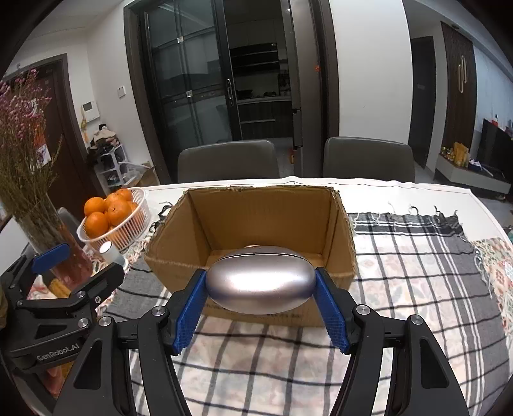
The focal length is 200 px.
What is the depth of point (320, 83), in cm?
116.3
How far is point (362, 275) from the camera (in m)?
0.309
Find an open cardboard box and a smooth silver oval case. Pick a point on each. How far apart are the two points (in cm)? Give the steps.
Open cardboard box: pixel (180, 272), depth ~ 19.6 cm
Smooth silver oval case: pixel (260, 285), depth ~ 9.6 cm
Offset across the image ~ 8.9 cm
Depth offset = 19.6 - 9.6 = 10.0 cm
Total distance = sqrt(offset across the image**2 + depth offset**2) = sqrt(8.9**2 + 10.0**2) = 13.4 cm
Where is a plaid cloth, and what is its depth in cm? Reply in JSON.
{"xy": [417, 266], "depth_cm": 29.4}
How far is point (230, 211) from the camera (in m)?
0.317
